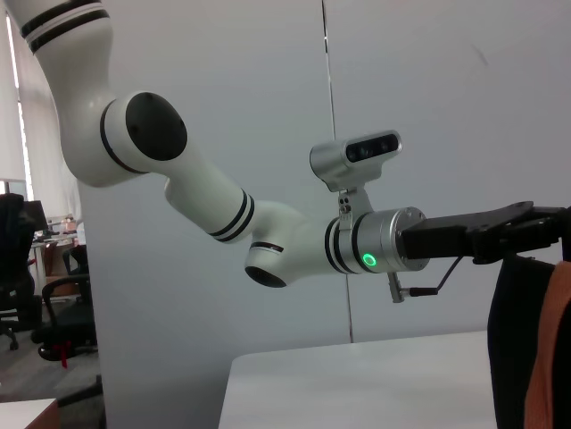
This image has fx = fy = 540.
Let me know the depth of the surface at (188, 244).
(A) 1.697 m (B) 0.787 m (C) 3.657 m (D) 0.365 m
(B) 0.787 m

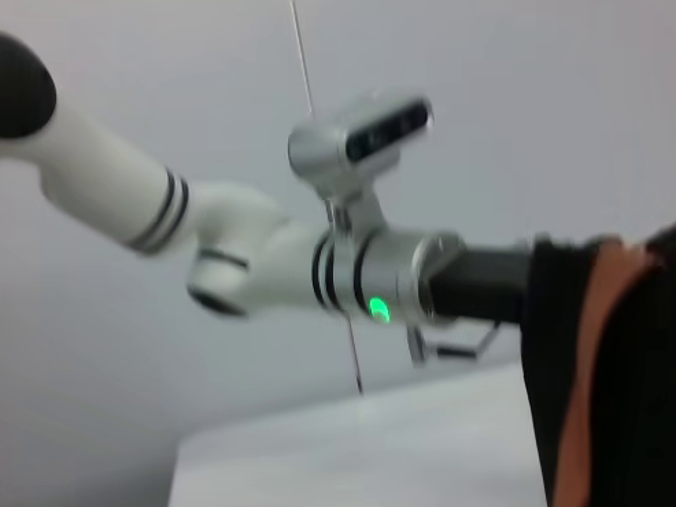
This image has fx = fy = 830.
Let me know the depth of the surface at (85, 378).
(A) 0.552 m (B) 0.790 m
(B) 0.790 m

